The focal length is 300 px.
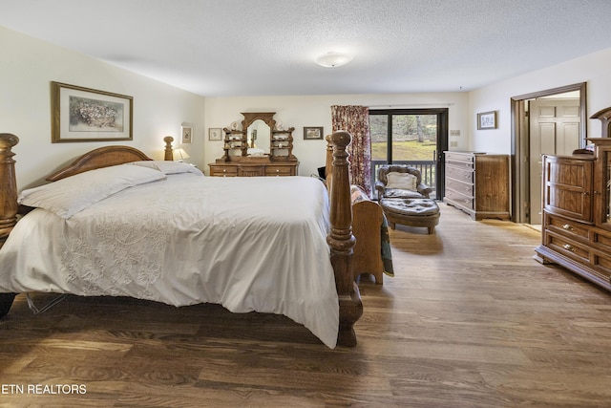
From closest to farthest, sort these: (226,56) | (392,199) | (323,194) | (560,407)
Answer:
(560,407) → (323,194) → (226,56) → (392,199)

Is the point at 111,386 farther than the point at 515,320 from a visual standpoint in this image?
No

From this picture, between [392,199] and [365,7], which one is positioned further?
[392,199]

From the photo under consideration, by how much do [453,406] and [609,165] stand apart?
240cm

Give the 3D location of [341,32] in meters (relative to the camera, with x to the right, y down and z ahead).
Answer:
(0.31, -1.50, 2.66)

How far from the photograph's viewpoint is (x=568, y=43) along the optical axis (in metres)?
3.01

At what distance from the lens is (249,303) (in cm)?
171

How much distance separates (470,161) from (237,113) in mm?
4371

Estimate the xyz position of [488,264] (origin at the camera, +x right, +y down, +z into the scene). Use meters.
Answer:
(1.83, 0.60, 3.04)

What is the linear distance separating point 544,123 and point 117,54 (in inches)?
221

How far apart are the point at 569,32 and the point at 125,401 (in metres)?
4.21

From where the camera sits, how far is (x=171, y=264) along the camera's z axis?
182 cm

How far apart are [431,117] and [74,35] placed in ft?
18.7

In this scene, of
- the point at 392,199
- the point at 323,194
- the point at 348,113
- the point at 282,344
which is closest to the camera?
the point at 282,344

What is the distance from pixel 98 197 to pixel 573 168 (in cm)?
396

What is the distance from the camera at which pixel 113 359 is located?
1685 millimetres

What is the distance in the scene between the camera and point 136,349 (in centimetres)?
178

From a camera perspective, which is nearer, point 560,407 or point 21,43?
point 560,407

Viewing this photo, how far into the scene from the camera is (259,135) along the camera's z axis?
599 centimetres

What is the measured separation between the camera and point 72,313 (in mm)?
2170

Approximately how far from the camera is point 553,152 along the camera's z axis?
4.40 m

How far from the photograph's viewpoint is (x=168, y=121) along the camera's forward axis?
4746 mm

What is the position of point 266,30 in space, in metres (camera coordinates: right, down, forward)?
(-0.33, -1.49, 2.60)
